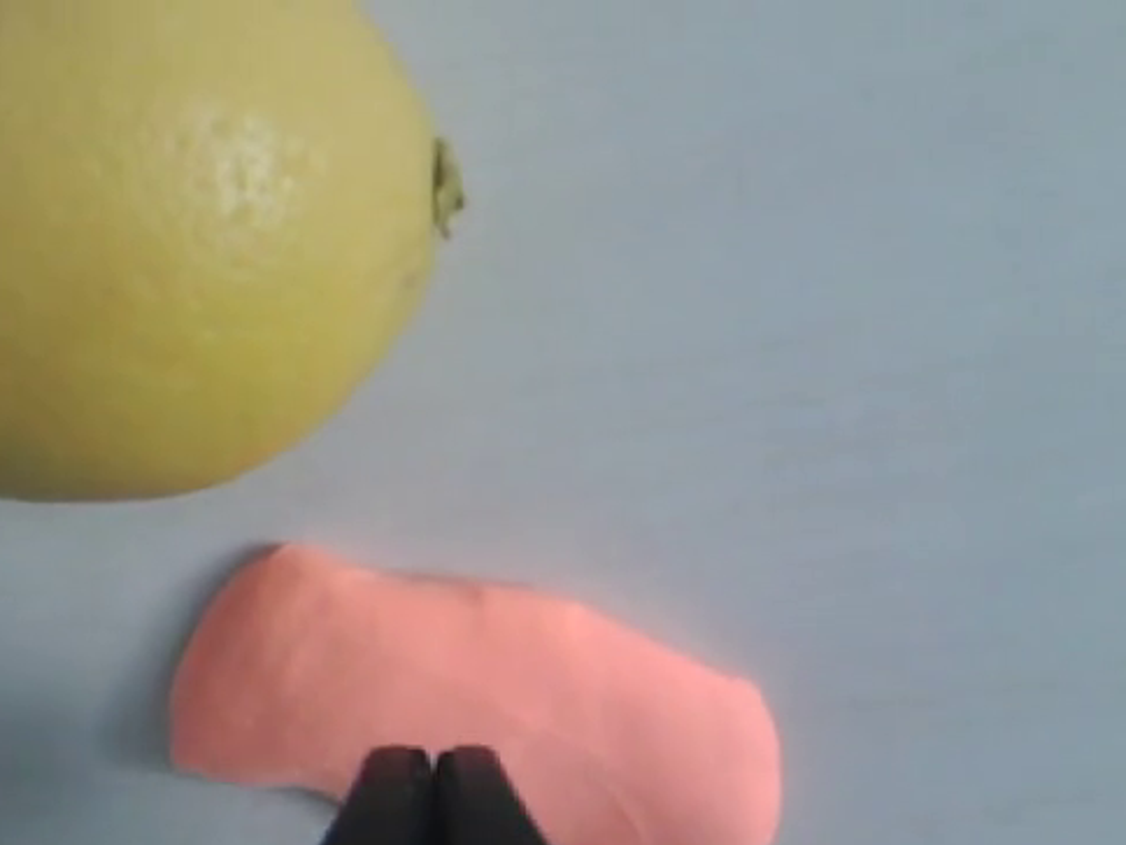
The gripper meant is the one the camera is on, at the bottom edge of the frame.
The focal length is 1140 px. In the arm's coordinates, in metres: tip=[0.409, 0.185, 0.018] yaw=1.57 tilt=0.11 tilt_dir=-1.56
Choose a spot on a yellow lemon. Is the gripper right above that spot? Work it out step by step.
Yellow lemon: at (63, 233)
Going straight down, the gripper lands at: (454, 708)
Gap right in the image ~ -0.029 m
Gap up in the image ~ 0.062 m
Image right, in the arm's axes = (cos(yaw), sin(yaw)) = (cos(1.57), sin(1.57)) = (0.001, 1.000)
Image up, in the arm's axes = (-sin(yaw), cos(yaw)) = (-1.000, 0.001)
Move = gap right * image right + gap up * image up = -0.029 * (0.001, 1.000) + 0.062 * (-1.000, 0.001) = (-0.062, -0.029) m
Goal = tip + move = (0.409, 0.185) + (-0.062, -0.029) = (0.347, 0.156) m
Length of the move = sqrt((-0.062)**2 + (-0.029)**2) = 0.068 m
Lined up (within 0.02 m)? 0.068 >= 0.02, so no
